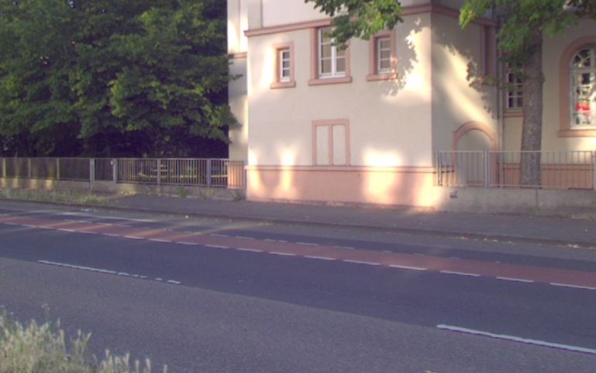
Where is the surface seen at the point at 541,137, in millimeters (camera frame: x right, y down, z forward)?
(5571, -1126, 18434)

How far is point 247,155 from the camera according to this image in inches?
1070

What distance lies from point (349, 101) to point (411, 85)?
5.90 feet

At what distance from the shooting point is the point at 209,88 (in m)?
26.1

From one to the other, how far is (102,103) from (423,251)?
663 inches

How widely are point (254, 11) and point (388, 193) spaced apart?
6.53 m

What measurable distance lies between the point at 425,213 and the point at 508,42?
13.8 ft

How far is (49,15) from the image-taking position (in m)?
25.8

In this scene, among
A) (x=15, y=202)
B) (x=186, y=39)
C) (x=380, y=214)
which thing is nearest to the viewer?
(x=380, y=214)

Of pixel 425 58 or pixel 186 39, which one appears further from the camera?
pixel 186 39

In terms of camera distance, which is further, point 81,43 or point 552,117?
point 81,43

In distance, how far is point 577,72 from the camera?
2039 cm

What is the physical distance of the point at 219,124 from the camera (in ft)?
88.6

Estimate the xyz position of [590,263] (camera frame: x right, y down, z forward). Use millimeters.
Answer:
(4086, 1030, 11427)

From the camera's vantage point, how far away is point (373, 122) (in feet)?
64.0

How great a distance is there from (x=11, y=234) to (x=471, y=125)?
38.1 feet

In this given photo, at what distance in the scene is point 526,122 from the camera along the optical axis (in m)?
21.1

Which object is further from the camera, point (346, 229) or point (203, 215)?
point (203, 215)

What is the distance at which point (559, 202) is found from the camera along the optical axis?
1683cm

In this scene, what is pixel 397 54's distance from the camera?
1900 cm

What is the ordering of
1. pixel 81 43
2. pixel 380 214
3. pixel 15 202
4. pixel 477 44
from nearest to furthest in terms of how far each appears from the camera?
pixel 380 214 < pixel 477 44 < pixel 15 202 < pixel 81 43

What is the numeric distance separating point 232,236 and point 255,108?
25.7ft

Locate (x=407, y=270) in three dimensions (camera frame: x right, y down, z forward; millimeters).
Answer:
(1386, 1039, 10294)
